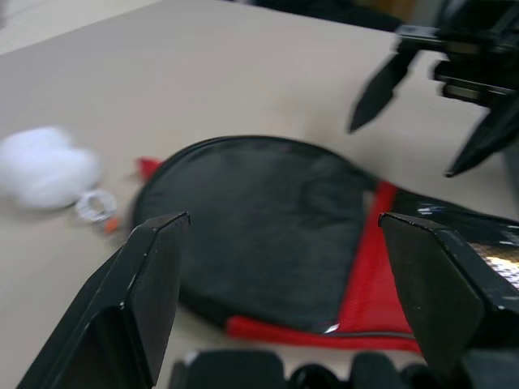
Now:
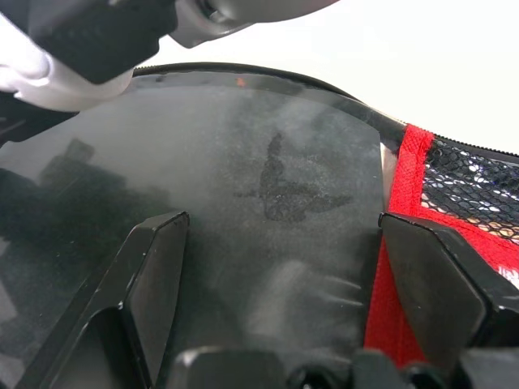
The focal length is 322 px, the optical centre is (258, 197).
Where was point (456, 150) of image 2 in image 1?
[407, 194]
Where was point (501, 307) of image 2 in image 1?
on the gripper
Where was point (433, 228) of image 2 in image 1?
on the gripper
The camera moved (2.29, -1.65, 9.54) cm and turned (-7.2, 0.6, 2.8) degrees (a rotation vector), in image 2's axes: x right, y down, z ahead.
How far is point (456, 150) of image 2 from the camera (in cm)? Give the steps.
In image 1: (407, 194)
Lens distortion: small
Without the rotation = (407, 194) rotated by (7.2, -0.6, -2.8) degrees = (403, 146)
Disparity in x = 403 - 456 = -53 px
Pixels from centre = 403 - 258 = 145 px
Depth = (focal length * move right - pixels from centre * move ahead) / disparity = (322 * 2.29 - 145 * 9.54) / (-53) = (737.38 - 1383.3) / (-53) = -645.92 / (-53) = 12.2 cm
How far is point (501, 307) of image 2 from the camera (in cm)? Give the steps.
In image 1: it moves with the camera, so can't triangulate
Estimated depth: about 5.7 cm
